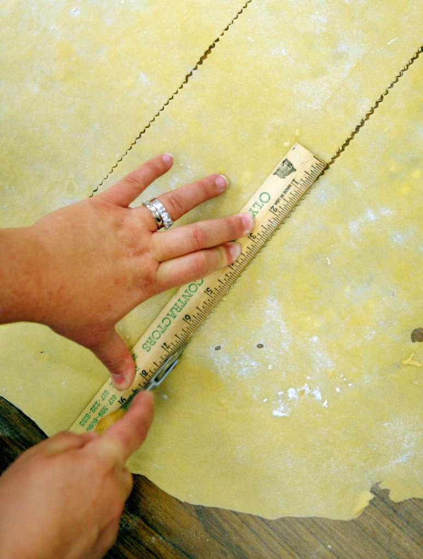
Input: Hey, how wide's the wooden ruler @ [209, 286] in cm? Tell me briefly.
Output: 2.3 centimetres, roughly.
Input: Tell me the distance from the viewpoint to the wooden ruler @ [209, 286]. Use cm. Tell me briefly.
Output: That's 42.0 centimetres.
